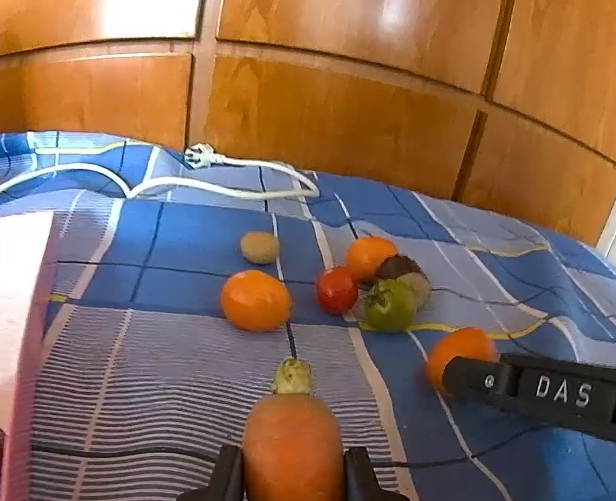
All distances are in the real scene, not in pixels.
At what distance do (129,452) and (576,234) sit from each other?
0.82 m

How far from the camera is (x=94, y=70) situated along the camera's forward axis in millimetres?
432

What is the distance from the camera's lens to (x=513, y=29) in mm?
494

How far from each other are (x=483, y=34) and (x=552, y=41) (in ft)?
0.43

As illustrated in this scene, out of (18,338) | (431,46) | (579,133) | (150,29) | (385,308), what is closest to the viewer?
(18,338)

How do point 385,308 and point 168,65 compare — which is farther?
point 168,65

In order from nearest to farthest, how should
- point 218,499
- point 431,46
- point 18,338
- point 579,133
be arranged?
point 218,499 < point 18,338 < point 431,46 < point 579,133

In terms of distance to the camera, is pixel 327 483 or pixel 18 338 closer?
pixel 327 483

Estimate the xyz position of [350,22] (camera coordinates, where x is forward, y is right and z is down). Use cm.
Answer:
(46.9, 5.5, -29.6)

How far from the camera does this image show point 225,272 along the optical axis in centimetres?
28.1

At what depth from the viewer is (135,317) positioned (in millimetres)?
216

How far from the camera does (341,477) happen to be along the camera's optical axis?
0.328 feet

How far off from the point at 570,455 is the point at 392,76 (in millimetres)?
482

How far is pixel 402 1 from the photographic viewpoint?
46.5 centimetres

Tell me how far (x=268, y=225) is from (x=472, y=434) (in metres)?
0.23

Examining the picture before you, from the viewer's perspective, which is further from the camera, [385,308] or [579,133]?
[579,133]

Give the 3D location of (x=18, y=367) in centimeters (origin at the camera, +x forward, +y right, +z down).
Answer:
(12.3, -10.9, 3.8)

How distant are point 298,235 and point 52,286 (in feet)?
0.66

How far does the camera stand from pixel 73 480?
0.382 ft

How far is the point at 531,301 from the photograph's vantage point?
0.34 m

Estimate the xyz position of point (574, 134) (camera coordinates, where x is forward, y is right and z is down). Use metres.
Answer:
(0.585, 0.449, -0.227)

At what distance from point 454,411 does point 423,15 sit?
49.9 cm

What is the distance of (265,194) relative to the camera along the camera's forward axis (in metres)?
0.35
